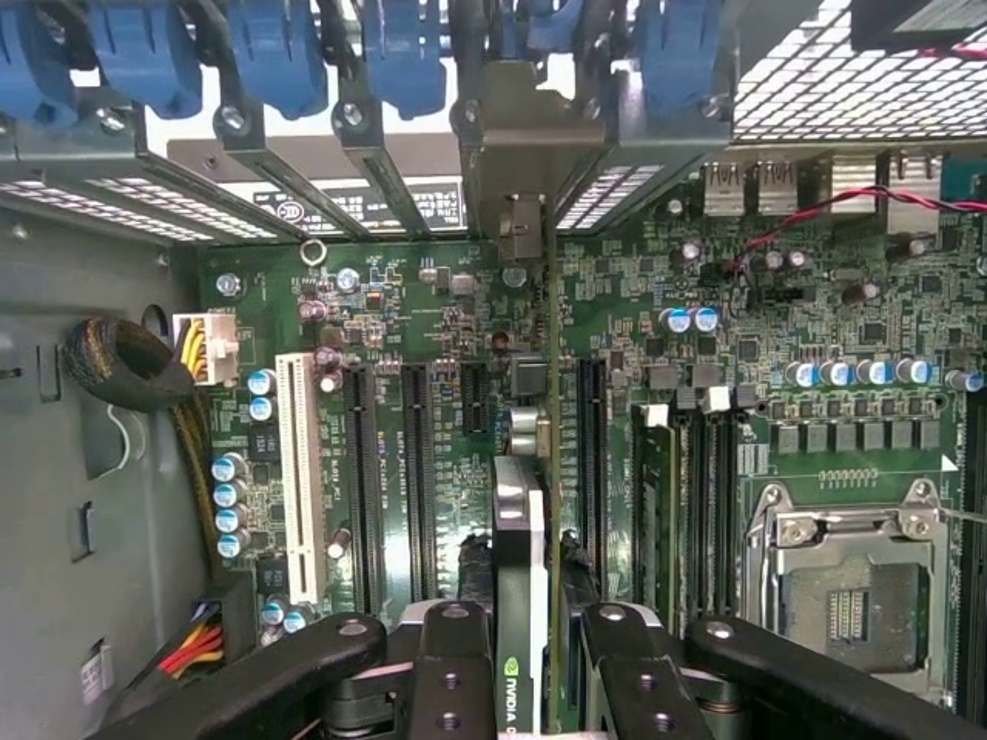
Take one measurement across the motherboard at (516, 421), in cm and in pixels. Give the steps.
Physical size ≈ 27.6 cm
Endpoints: (209, 395), (964, 461)
Apparent size = √((964 − 209)² + (461 − 395)²) = 758 px
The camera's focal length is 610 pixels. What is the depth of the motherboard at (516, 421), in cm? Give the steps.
Distance = focal length × physical size ÷ apparent size = 610 × 27.6 ÷ 758 = 22.2 cm
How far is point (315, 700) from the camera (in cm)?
9.0
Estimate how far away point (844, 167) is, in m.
0.185
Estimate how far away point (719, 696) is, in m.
0.092
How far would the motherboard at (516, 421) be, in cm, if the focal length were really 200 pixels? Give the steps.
Distance = focal length × physical size ÷ apparent size = 200 × 27.6 ÷ 758 = 7.3 cm
